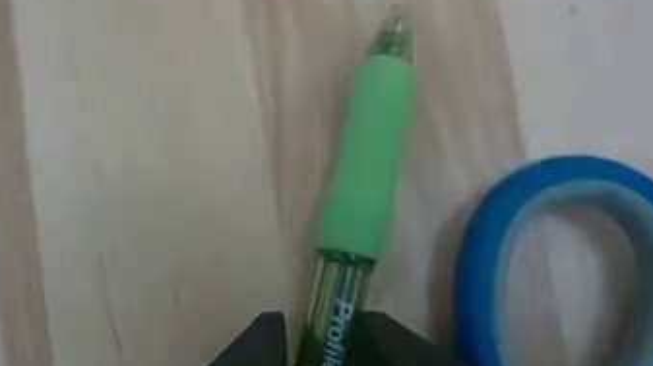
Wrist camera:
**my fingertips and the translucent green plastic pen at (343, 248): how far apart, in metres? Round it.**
I'd put it at 0.02 m.

